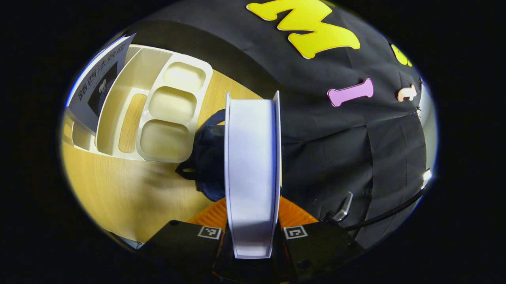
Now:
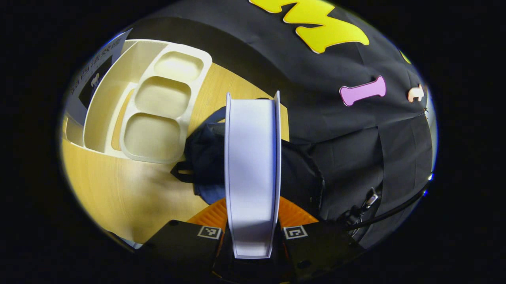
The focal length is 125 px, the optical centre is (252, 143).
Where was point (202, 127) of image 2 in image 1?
[203, 130]
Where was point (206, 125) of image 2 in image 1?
[206, 127]
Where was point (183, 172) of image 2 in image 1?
[187, 170]
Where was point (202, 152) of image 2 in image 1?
[204, 153]
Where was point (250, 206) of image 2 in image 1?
moved
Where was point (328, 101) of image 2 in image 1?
[317, 103]
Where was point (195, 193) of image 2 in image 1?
[198, 189]
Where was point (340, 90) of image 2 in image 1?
[328, 92]
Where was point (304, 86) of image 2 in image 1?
[295, 89]
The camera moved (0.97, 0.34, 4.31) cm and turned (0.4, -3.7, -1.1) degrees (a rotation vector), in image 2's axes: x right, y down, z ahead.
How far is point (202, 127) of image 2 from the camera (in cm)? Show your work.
Match in image 1: (203, 130)
Lens distortion: small
Without the rotation = (203, 130) rotated by (-0.4, 3.7, 1.1) degrees = (212, 130)
Shift in x = 212 - 202 = 10 px
Pixels from centre = 212 - 252 = -40 px
Depth = (focal length * move right - pixels from centre * move ahead) / shift = (125 * 0.97 - (-40) * 4.31) / 10 = (121.25 - (-172.4)) / 10 = 293.65 / 10 = 29.4 cm
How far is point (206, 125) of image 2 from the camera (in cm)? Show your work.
Match in image 1: (206, 127)
Lens distortion: small
Without the rotation = (206, 127) rotated by (-0.4, 3.7, 1.1) degrees = (215, 127)
Shift in x = 215 - 206 = 9 px, too small to triangulate
Estimated depth ≈ 28.6 cm
